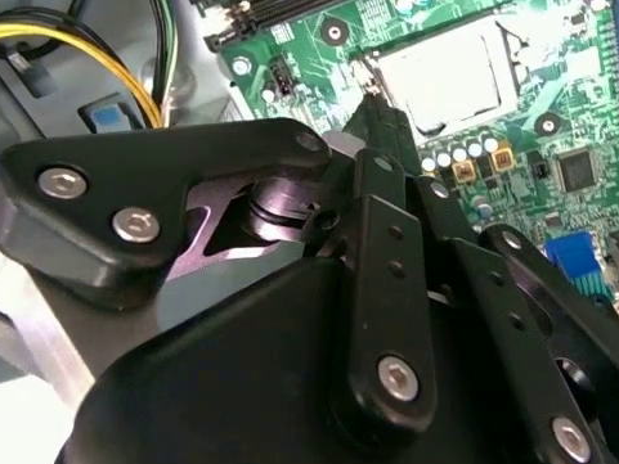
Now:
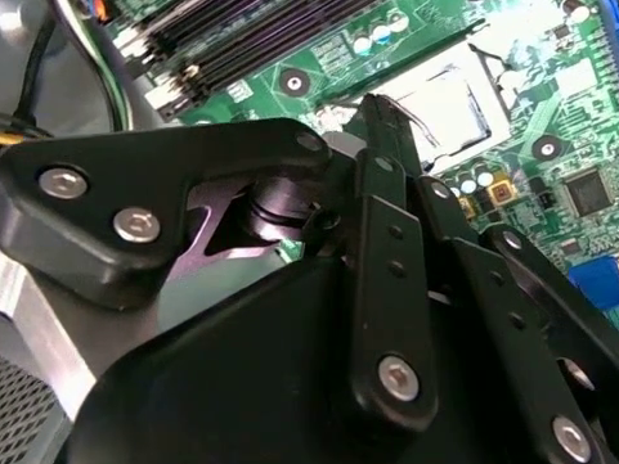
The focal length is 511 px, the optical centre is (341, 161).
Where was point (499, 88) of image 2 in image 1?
[515, 63]
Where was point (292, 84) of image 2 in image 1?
[332, 33]
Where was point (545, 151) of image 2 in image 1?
[545, 126]
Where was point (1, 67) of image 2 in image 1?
out of view
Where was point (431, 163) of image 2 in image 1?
[444, 124]
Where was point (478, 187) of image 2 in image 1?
[483, 151]
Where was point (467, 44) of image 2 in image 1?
[493, 20]
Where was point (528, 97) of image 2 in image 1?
[539, 75]
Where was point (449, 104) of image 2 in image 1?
[471, 71]
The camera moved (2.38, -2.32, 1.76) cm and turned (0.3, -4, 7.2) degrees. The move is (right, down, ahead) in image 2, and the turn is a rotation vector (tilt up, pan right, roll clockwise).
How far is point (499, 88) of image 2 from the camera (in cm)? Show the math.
In image 1: (515, 63)
Lens distortion: small
With the camera's turn undone = (515, 63) rotated by (-0.3, 4, -7.2) degrees = (542, 39)
Parallax in y = 39 - 88 = -49 px
Pixels from centre = 39 - 161 = -122 px
Depth = (focal length * move down - pixels from centre * move ahead) / parallax = (511 * (-2.32) - (-122) * 1.76) / (-49) = (-1185.52 - (-214.72)) / (-49) = -970.8 / (-49) = 19.8 cm
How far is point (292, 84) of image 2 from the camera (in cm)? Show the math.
In image 1: (332, 33)
Lens distortion: small
With the camera's turn undone = (332, 33) rotated by (-0.3, 4, -7.2) degrees = (352, 36)
Parallax in x = 352 - 292 = 60 px
Pixels from centre = 352 - 341 = 11 px
Depth = (focal length * move right - pixels from centre * move ahead) / parallax = (511 * 2.38 - 11 * 1.76) / 60 = (1216.18 - 19.36) / 60 = 1196.82 / 60 = 19.9 cm
